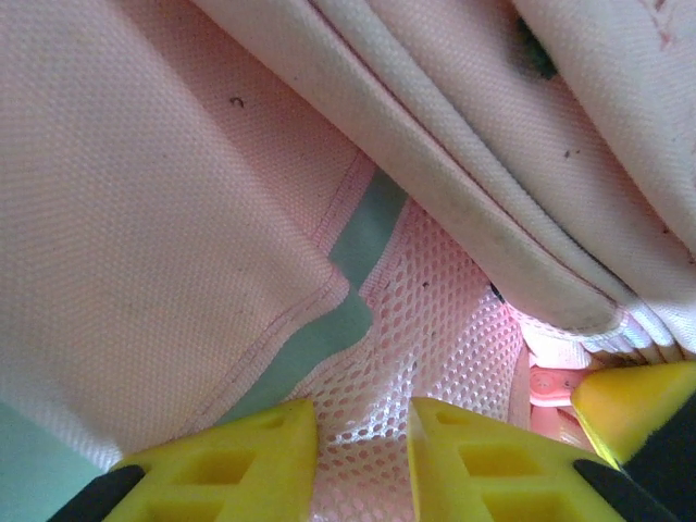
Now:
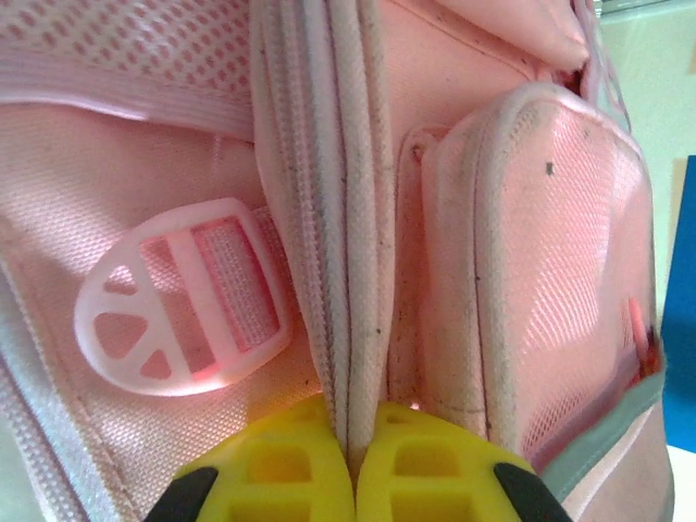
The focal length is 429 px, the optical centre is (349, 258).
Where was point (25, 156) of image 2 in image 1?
out of view
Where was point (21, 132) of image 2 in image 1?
out of view
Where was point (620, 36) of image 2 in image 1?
out of view
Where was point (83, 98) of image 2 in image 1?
out of view
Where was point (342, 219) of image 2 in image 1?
moved
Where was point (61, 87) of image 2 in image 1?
out of view
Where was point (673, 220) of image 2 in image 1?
out of view
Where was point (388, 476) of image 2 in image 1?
on the gripper
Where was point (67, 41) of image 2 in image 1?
out of view
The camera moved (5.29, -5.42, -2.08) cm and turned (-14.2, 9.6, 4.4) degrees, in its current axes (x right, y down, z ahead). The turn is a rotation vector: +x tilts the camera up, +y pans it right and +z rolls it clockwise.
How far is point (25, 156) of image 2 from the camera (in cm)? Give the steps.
Same point in image 1: out of view, so can't triangulate
Depth by eye ≈ 7.1 cm
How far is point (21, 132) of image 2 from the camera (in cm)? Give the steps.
Same point in image 1: out of view, so can't triangulate
Depth by eye ≈ 7.1 cm
